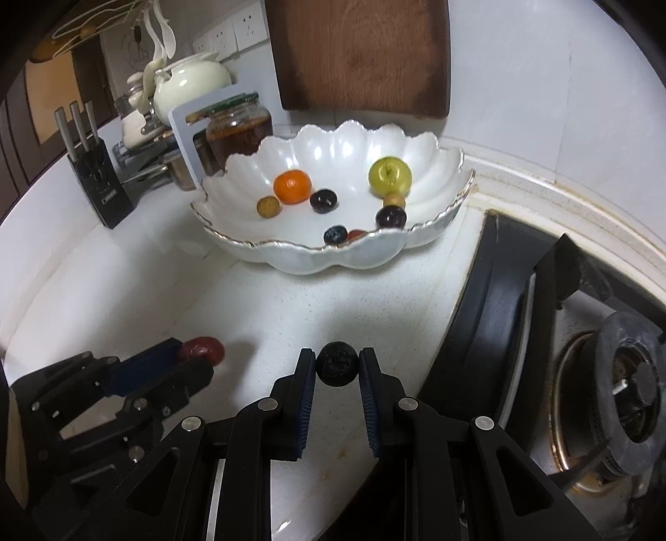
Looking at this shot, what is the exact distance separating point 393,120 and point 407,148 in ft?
0.188

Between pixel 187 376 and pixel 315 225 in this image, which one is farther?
pixel 315 225

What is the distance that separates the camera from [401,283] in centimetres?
20.6

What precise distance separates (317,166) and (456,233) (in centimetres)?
20.8

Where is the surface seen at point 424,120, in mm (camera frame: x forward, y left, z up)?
(276, -117, 220)

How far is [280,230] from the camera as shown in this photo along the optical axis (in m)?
0.261

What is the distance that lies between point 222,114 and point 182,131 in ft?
0.241

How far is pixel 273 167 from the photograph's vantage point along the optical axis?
1.038 ft

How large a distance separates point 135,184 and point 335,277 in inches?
24.63

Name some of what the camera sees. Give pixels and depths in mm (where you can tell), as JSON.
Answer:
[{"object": "knife block", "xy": [102, 183]}, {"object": "gas stove", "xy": [616, 374]}, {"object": "small dark round fruit", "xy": [337, 366], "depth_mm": 112}, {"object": "jujube", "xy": [203, 348], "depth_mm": 123}]

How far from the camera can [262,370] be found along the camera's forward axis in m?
0.170

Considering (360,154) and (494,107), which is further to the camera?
(360,154)

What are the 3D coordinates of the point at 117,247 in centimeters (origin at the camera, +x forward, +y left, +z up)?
(33.7, 40.1, 7.0)

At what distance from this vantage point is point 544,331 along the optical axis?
112mm

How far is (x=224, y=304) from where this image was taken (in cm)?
21.5

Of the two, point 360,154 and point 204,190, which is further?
point 360,154

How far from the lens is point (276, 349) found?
0.180 meters

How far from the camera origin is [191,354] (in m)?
0.121
